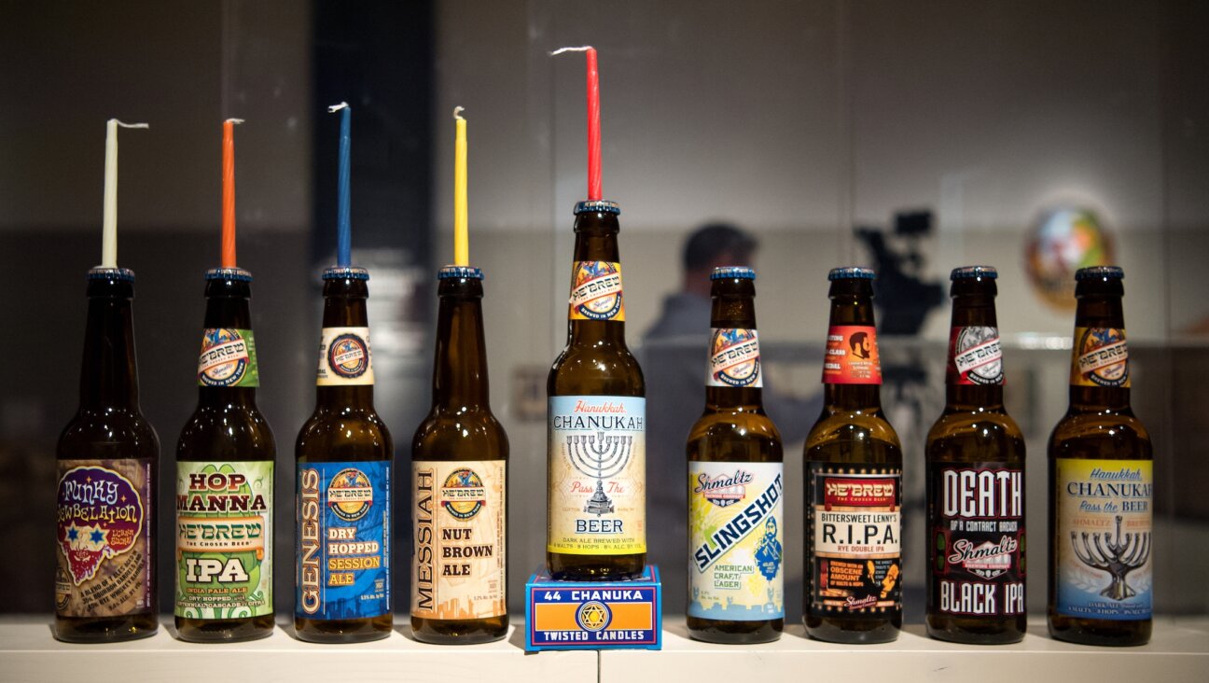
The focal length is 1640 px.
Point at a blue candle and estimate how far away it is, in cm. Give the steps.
Position in the image: (343, 188)
Edges: (343, 102), (343, 267)
Size in the image = 267 − 102 = 165 px
Physical size ≈ 10.3 cm
Depth = focal length × physical size ÷ size in the image = 1640 × 10.3 ÷ 165 = 102.4 cm
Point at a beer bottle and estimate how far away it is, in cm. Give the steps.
Position in the image: (973, 483)
Edges: (973, 266), (977, 643)
Size in the image = √((977 − 973)² + (643 − 266)²) = 377 px
Physical size ≈ 22.6 cm
Depth = focal length × physical size ÷ size in the image = 1640 × 22.6 ÷ 377 = 98.3 cm
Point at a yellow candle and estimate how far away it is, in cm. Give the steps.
Position in the image: (460, 195)
Edges: (458, 106), (461, 265)
Size in the image = √((461 − 458)² + (265 − 106)²) = 159 px
Physical size ≈ 9.8 cm
Depth = focal length × physical size ÷ size in the image = 1640 × 9.8 ÷ 159 = 101.1 cm
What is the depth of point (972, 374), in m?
0.989
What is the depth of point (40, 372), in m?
1.131
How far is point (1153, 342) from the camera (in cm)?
112.9
